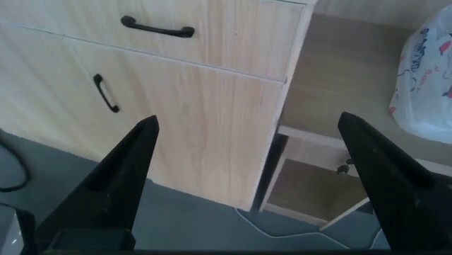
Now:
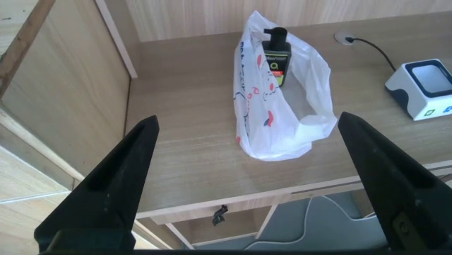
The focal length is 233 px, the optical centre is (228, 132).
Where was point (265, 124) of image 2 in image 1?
[443, 95]
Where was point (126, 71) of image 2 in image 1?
hidden
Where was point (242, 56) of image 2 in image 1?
[425, 40]
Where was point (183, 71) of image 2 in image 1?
[345, 44]
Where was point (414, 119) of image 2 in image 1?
out of view
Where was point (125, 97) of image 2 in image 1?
hidden
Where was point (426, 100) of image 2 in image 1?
out of view
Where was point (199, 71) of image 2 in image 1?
[359, 48]
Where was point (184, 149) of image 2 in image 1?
[340, 100]
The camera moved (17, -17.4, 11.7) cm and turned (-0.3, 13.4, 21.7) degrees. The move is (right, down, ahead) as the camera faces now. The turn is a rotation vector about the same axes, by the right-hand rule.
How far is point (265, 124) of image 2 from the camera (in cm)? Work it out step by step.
Same point in image 1: (443, 95)
Lens distortion: small
Corrected for the turn = (443, 95) rotated by (0.3, -13.4, -21.7) degrees = (337, 43)
Parallax in y = 43 - 124 = -81 px
Pixels from centre = 43 - 132 = -89 px
Depth = (focal length * move down - pixels from centre * move ahead) / parallax = (233 * (-17.4) - (-89) * 11.7) / (-81) = (-4054.2 - (-1041.3)) / (-81) = -3012.9 / (-81) = 37.2 cm
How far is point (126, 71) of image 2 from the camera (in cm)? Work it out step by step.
Same point in image 1: hidden, so can't triangulate
Depth by eye ~ 54.1 cm
